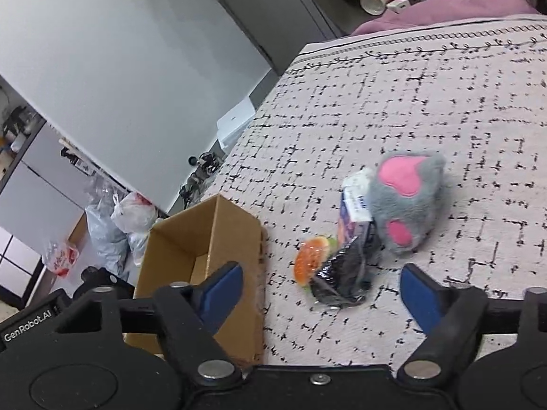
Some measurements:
how long is the grey-blue plush toy seen at 403,197 actually, not in the image
A) 10 centimeters
B) 15 centimeters
C) 6 centimeters
D) 23 centimeters
A
Before I do anything, I need to know how wide the grey-blue plush toy seen at 403,197 is.
A) 7 centimeters
B) 3 centimeters
A
Can you tell how far the grey-blue plush toy seen at 403,197 is from the camera?
A) 178 centimeters
B) 99 centimeters
C) 31 centimeters
D) 55 centimeters
C
Distance of the cardboard box seen at 188,246 from the lens?
A) 173 centimeters
B) 50 centimeters
C) 27 centimeters
D) 93 centimeters
B
